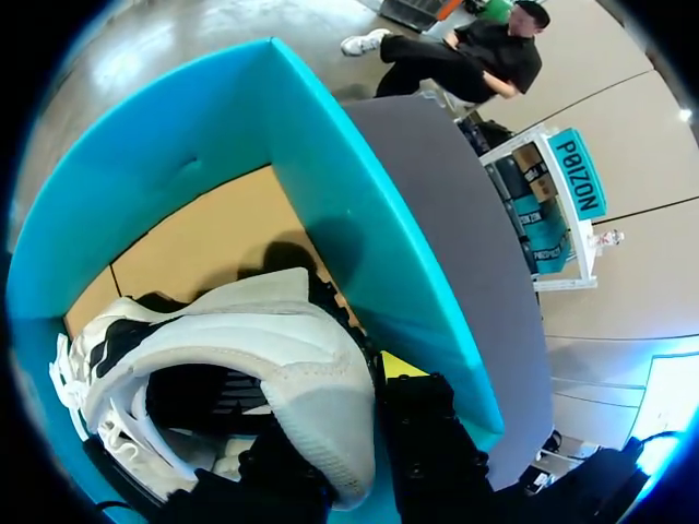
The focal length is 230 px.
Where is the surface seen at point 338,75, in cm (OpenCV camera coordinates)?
(-18.4, -131.0, 114.9)

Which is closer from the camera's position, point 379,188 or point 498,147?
point 379,188

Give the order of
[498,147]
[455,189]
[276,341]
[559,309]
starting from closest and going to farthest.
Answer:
1. [276,341]
2. [455,189]
3. [498,147]
4. [559,309]

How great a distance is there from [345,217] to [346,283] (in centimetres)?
7.4

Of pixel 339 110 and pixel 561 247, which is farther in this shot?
pixel 561 247

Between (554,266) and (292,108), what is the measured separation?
4.410 feet

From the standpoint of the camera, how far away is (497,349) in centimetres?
29.7

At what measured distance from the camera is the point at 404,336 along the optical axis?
14.7cm

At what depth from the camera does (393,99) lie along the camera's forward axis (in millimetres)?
281

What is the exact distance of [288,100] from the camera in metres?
0.099

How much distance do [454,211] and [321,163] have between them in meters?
0.227

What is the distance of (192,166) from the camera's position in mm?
132

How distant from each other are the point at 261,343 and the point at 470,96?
1339mm

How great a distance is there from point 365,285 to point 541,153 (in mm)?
1085

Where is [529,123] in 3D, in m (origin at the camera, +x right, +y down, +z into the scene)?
(1.271, -1.122, 1.172)

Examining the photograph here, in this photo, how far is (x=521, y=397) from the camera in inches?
12.73

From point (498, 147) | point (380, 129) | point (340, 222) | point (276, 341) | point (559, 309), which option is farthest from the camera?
point (559, 309)

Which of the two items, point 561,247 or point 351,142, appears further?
point 561,247

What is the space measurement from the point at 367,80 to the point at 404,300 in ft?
5.730

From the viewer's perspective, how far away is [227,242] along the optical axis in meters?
0.180

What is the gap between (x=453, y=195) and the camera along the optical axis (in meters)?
0.291

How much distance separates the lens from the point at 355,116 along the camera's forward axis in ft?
0.823

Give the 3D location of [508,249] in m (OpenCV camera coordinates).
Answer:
(0.238, -0.032, 0.328)
